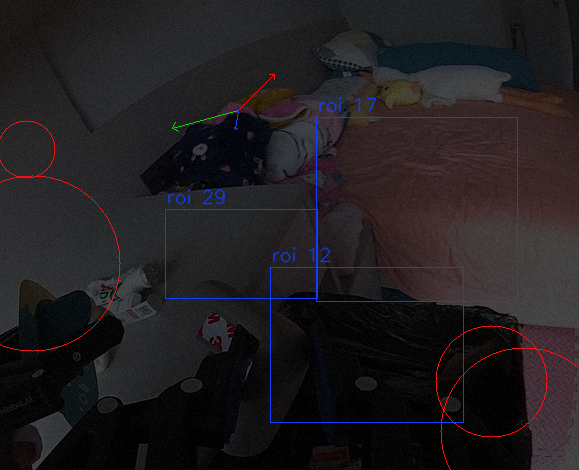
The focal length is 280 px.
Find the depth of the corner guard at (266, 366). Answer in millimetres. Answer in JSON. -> {"value_mm": 102}
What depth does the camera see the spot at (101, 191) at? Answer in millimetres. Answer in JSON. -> {"value_mm": 573}
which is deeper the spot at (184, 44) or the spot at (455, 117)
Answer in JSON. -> {"value": "spot at (455, 117)"}
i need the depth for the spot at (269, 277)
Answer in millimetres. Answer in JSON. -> {"value_mm": 344}
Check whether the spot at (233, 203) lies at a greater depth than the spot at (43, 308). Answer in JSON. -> {"value": true}
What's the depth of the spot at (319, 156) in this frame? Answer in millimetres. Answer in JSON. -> {"value_mm": 890}
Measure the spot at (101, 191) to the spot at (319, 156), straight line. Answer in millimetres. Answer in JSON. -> {"value_mm": 654}
